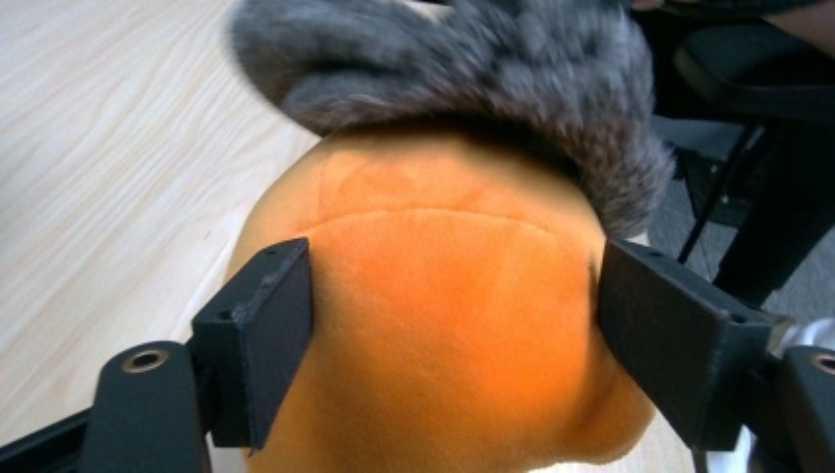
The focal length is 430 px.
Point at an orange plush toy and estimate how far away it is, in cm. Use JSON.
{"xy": [455, 200], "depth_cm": 8.7}
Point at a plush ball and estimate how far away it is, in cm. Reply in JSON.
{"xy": [461, 377], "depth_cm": 8.5}
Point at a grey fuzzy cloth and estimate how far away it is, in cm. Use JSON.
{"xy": [538, 64], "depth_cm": 9.4}
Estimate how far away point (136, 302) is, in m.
0.197
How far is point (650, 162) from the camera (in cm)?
11.1
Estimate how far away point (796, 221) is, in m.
0.394
